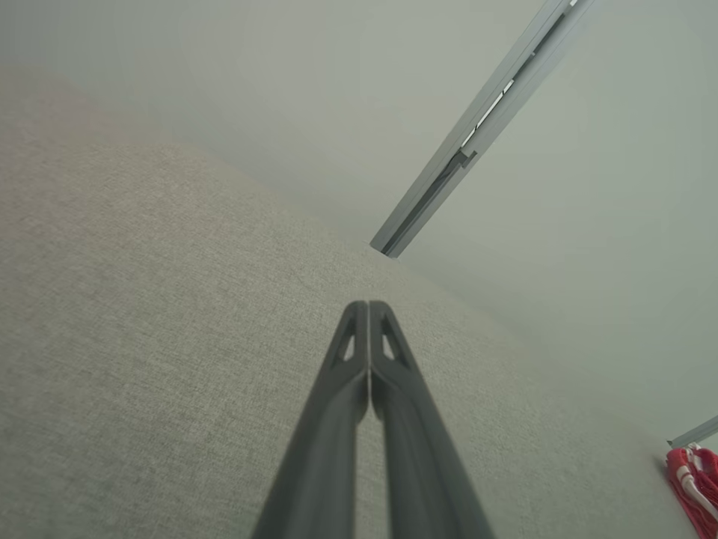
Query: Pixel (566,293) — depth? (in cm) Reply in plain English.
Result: The camera is 78.7 cm from pixel (566,293).
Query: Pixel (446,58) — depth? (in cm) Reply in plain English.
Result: The camera is 59.6 cm from pixel (446,58).
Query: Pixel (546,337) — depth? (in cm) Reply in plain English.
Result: The camera is 84.9 cm from pixel (546,337).
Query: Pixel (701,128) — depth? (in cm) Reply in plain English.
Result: The camera is 60.9 cm from pixel (701,128).
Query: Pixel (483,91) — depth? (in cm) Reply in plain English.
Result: The camera is 61.6 cm from pixel (483,91).
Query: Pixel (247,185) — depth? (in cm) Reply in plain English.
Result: The camera is 39.4 cm from pixel (247,185).
